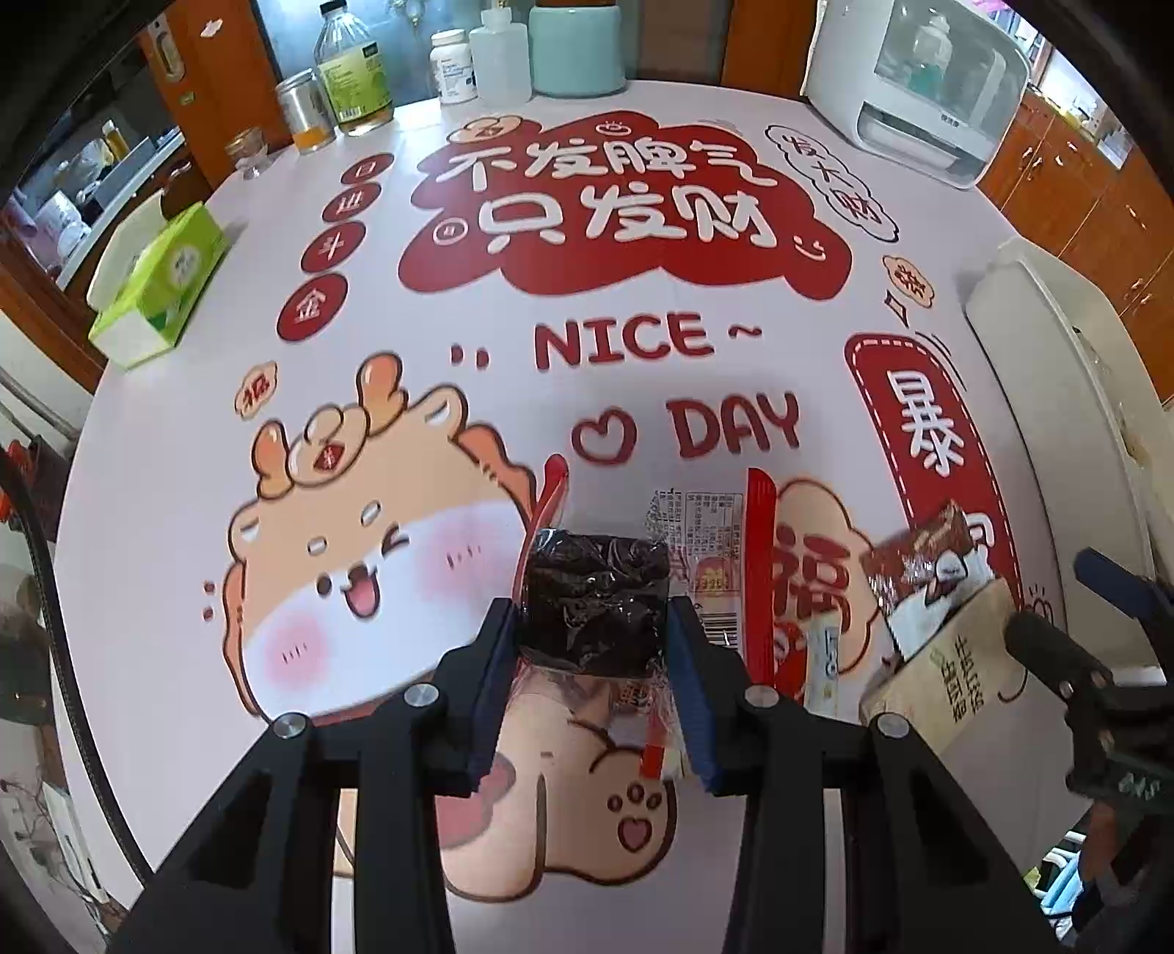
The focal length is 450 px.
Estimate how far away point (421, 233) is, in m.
0.260
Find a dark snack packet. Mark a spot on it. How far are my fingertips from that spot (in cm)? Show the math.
Where the fingertips would meet: at (582, 614), depth ≈ 13.1 cm
Dark snack packet: at (593, 594), depth ≈ 11.0 cm
Forward = object depth − fingertip depth = 11.0 − 13.1 = -2.1 cm
Right of the fingertips ≈ 0.3 cm
Down from the fingertips ≈ -1.1 cm
Straight-line distance = √(forward² + right² + down²) = √((-2.1)² + 0.3² + (-1.1)²) = 2.4 cm
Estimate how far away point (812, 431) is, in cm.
20.4
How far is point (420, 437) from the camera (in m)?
0.203
